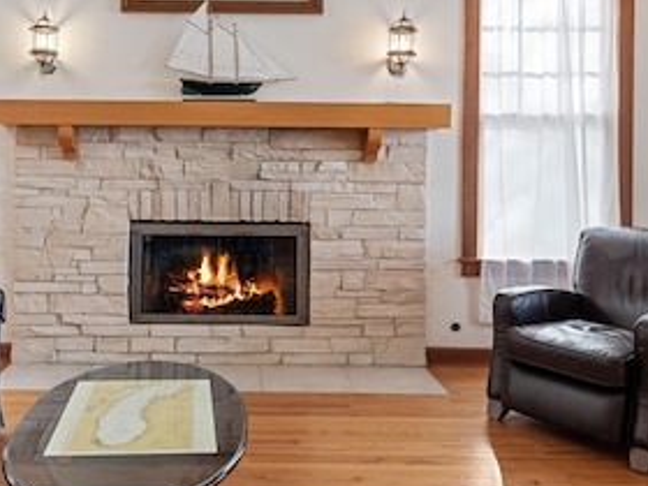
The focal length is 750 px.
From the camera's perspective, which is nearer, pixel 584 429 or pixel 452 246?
pixel 584 429

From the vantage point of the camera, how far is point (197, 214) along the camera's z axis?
435 cm

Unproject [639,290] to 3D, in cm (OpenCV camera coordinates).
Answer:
(145, 20, 379)

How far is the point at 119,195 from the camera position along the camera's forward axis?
4264mm

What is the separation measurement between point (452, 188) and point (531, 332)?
4.11 feet

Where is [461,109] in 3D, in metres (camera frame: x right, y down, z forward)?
(0.80, -0.81, 4.56)

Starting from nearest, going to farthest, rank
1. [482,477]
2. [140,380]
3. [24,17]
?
[140,380], [482,477], [24,17]

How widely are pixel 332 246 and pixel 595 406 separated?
5.48ft

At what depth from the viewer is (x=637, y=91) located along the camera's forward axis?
185 inches

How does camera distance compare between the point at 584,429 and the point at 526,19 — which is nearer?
the point at 584,429

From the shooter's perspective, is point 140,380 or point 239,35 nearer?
point 140,380

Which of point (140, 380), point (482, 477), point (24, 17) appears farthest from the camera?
point (24, 17)

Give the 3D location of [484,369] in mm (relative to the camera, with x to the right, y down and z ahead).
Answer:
(906, 711, 4651)

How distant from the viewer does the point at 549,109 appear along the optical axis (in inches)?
182

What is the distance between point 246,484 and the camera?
2.90 m

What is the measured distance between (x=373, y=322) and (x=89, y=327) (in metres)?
1.66

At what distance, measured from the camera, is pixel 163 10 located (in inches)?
166

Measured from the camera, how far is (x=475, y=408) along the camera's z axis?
13.0 ft

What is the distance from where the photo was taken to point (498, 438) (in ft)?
11.7

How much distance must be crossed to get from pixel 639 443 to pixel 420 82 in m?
2.21

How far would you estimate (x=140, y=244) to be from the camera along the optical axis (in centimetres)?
436

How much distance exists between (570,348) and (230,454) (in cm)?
189

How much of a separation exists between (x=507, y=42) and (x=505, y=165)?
0.73 meters
